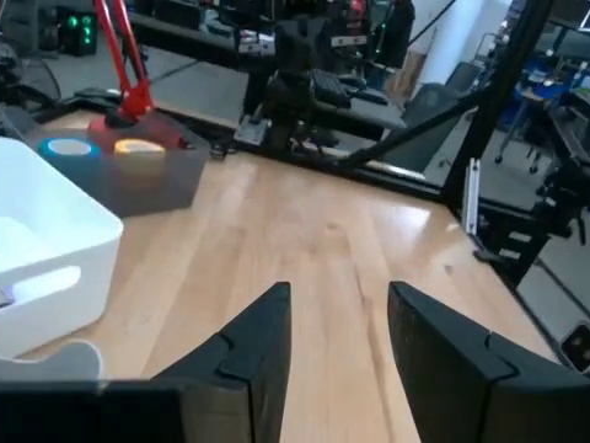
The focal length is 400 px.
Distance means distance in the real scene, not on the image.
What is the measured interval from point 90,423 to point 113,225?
11.29 inches

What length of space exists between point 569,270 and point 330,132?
2.69 m

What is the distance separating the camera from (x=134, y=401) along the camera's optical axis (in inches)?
1.40

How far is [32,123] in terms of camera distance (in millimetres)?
453

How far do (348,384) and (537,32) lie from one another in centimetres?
65.6

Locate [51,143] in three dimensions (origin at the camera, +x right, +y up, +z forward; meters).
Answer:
(-0.276, 0.088, 0.452)

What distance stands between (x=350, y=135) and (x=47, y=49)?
4.49 m

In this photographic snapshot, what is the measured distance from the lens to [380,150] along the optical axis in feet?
2.47

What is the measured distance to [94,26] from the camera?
15.335 feet

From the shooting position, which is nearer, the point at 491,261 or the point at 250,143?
the point at 491,261

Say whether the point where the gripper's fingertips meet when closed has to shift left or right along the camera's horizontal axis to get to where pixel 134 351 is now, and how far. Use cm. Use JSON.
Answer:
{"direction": "left", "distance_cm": 13.3}

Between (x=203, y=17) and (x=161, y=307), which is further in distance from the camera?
(x=203, y=17)

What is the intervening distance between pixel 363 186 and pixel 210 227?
36.4 centimetres

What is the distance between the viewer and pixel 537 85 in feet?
15.70

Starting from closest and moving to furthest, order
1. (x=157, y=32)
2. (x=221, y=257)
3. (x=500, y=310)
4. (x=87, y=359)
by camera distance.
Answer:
(x=87, y=359) → (x=221, y=257) → (x=500, y=310) → (x=157, y=32)

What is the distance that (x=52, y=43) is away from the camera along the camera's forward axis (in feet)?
14.04

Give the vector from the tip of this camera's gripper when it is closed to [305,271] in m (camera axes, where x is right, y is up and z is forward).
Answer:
(0.000, -0.037, 0.349)

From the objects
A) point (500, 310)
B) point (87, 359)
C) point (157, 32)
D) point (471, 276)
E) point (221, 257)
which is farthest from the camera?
point (157, 32)

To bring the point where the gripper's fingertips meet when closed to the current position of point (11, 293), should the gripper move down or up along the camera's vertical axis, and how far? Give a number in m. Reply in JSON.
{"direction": "down", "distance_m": 0.023}

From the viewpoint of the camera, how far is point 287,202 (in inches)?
23.95

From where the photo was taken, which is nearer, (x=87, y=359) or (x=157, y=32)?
(x=87, y=359)

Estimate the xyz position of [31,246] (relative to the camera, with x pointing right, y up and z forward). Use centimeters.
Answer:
(-24.4, -2.3, 36.8)

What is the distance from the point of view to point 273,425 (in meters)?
0.08

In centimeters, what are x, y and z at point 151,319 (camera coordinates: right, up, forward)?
(-12.0, -8.2, 33.3)

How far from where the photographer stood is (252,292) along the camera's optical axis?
0.40 metres

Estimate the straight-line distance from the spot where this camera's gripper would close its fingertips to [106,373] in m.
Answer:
0.24

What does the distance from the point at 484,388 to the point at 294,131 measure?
0.73m
